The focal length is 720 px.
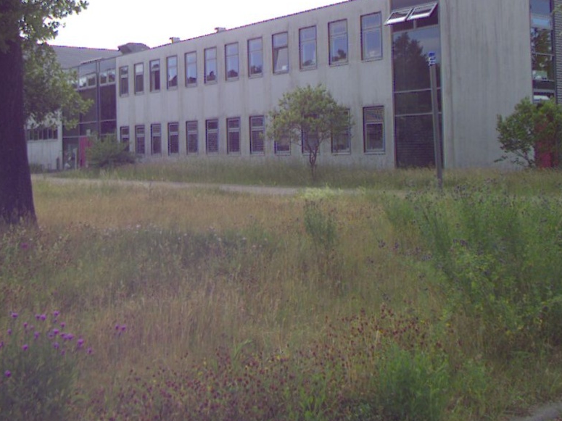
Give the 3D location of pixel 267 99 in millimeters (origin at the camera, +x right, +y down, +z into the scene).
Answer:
(-706, -5505, 37221)

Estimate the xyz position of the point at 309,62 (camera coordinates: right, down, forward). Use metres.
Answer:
(1.34, -6.87, 34.99)

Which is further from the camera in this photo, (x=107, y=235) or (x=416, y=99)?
(x=416, y=99)

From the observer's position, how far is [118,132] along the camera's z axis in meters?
48.2

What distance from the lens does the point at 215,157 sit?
116ft

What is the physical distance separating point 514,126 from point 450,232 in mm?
24115

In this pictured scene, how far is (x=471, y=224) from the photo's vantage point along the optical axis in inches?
230

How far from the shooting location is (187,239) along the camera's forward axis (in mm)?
8190

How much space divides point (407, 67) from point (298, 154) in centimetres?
690

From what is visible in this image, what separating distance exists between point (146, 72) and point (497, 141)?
898 inches

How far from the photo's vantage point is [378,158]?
32.5 m

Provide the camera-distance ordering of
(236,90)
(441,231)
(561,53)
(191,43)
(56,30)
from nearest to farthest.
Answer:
1. (441,231)
2. (56,30)
3. (561,53)
4. (236,90)
5. (191,43)

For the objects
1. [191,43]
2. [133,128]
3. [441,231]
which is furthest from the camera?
[133,128]

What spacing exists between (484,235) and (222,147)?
34.8 metres

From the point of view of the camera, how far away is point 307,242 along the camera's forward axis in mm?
8510

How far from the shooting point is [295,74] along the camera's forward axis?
35664 millimetres

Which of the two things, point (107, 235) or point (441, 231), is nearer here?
point (441, 231)

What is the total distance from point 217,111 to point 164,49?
647 centimetres

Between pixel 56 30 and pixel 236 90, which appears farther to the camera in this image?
pixel 236 90

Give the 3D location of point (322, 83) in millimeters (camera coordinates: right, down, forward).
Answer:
(1936, -5791, 34421)

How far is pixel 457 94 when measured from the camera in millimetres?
29698

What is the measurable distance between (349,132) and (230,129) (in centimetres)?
848

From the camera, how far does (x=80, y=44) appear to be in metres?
70.8
